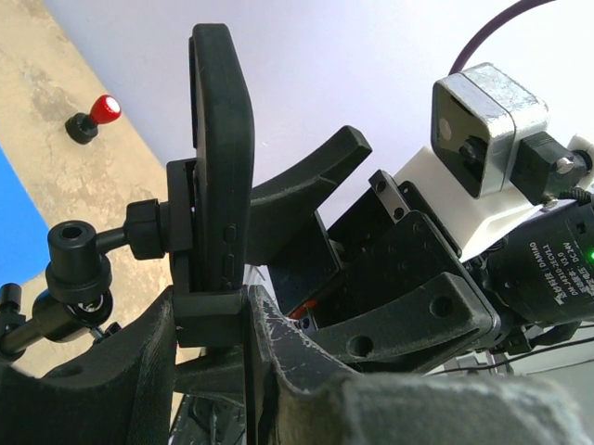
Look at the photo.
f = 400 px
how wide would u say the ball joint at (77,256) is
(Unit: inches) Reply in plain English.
The physical width of the ball joint at (77,256) comes out to 1.1 inches.
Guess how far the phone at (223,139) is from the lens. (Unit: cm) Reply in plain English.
The phone at (223,139) sits 10.4 centimeters from the camera.
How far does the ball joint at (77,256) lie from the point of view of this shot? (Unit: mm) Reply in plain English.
The range from the camera to the ball joint at (77,256) is 162 millimeters.
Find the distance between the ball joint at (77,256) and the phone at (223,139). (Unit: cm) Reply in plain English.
A string stretched from the ball joint at (77,256) to the phone at (223,139) would measure 9.2 centimeters.
